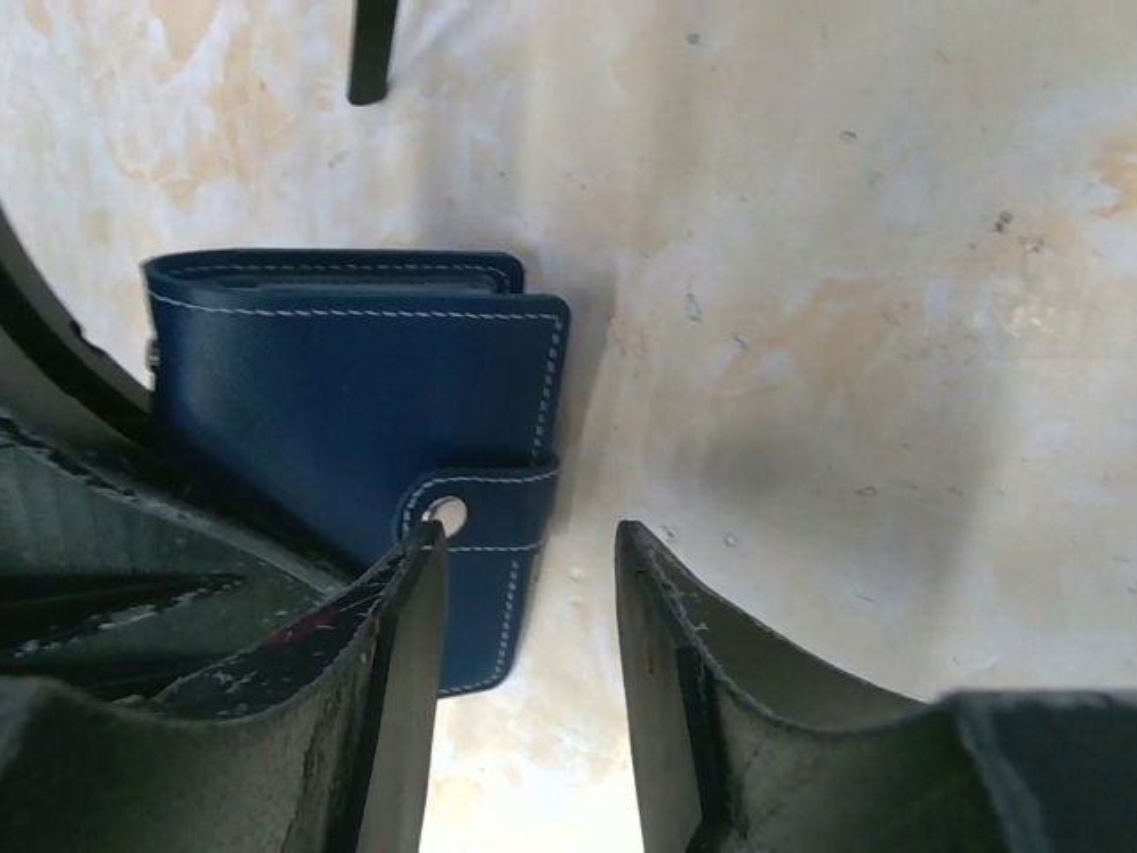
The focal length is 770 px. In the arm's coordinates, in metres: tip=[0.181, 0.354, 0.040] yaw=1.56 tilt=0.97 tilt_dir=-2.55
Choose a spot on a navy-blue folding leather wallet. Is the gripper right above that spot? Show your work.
Navy-blue folding leather wallet: at (361, 365)
Spot straight below the gripper: (610, 513)
Error right in the picture ~ -0.020 m
Error up in the picture ~ 0.034 m
Picture right, in the arm's axes = (cos(yaw), sin(yaw)) = (cos(1.56), sin(1.56)) = (0.011, 1.000)
Picture up, in the arm's axes = (-sin(yaw), cos(yaw)) = (-1.000, 0.011)
Move = error right * picture right + error up * picture up = -0.020 * (0.011, 1.000) + 0.034 * (-1.000, 0.011) = (-0.034, -0.020) m
Goal = tip + move = (0.181, 0.354) + (-0.034, -0.020) = (0.147, 0.334) m
Distance to move = sqrt((-0.034)**2 + (-0.020)**2) = 0.039 m
Lined up (within 0.02 m)? 0.039 >= 0.02, so no
